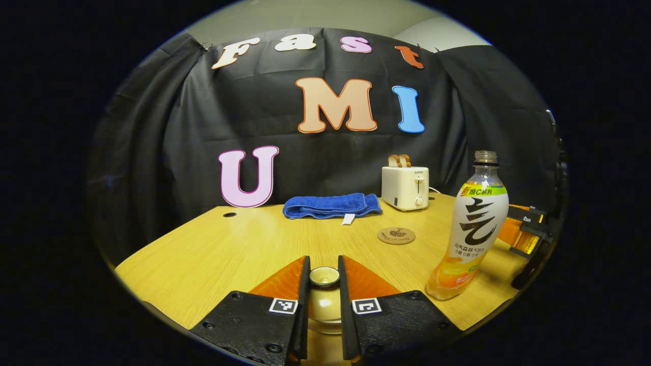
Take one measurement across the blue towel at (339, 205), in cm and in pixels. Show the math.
True span ~ 34.2 cm
Endpoints: (282, 209), (378, 203)
Span in the image = sqrt((378 - 282)**2 + (209 - 203)**2) = 96 px
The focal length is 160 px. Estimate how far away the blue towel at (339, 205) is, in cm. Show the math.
Distance = focal length * true span / span in the image = 160 * 34.2 / 96 = 57.0 cm
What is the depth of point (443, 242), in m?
0.253
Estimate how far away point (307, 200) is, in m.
0.618
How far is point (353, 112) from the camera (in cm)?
65.4
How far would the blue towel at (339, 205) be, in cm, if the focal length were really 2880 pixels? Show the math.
Distance = focal length * true span / span in the image = 2880 * 34.2 / 96 = 1026.0 cm
